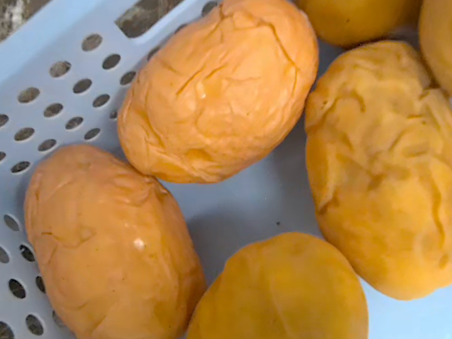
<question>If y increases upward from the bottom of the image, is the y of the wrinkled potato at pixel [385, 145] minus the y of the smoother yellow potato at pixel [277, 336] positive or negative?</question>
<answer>positive</answer>
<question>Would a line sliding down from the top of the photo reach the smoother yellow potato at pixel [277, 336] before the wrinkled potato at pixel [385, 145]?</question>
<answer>no</answer>
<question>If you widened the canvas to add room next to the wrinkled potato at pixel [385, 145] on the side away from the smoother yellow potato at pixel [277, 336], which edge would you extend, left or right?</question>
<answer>right</answer>
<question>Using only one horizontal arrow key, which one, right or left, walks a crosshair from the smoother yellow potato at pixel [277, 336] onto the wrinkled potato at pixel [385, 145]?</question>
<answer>right</answer>
